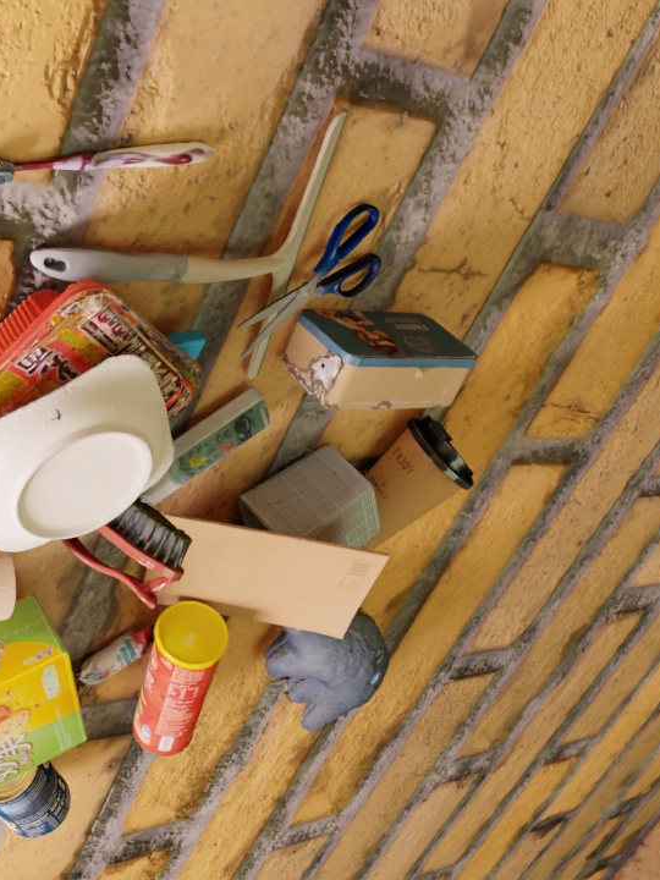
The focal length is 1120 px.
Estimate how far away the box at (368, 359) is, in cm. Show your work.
Edge pixels: (284, 354), (476, 363)
Actual size parallel to the image plane ≈ 17.3 cm
Apparent size = √((476 - 284)² + (363 - 354)²) = 192 px
Depth = focal length · actual size / apparent size = 1120 · 17.3 / 192 = 100.9 cm
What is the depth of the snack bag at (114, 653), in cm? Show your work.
Edge pixels: (77, 679), (151, 634)
Actual size parallel to the image plane ≈ 8.7 cm
Apparent size = √((151 - 77)² + (679 - 634)²) = 87 px
Depth = focal length · actual size / apparent size = 1120 · 8.7 / 87 = 112.0 cm
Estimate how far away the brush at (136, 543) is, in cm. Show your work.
Edge pixels: (69, 538), (155, 607)
Actual size parallel to the image plane ≈ 9.2 cm
Apparent size = √((155 - 69)² + (607 - 538)²) = 110 px
Depth = focal length · actual size / apparent size = 1120 · 9.2 / 110 = 93.7 cm
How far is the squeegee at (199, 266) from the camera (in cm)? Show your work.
Edge pixels: (29, 258), (346, 115)
Actual size parallel to the image plane ≈ 26.5 cm
Apparent size = √((346 - 29)² + (258 - 115)²) = 348 px
Depth = focal length · actual size / apparent size = 1120 · 26.5 / 348 = 85.3 cm
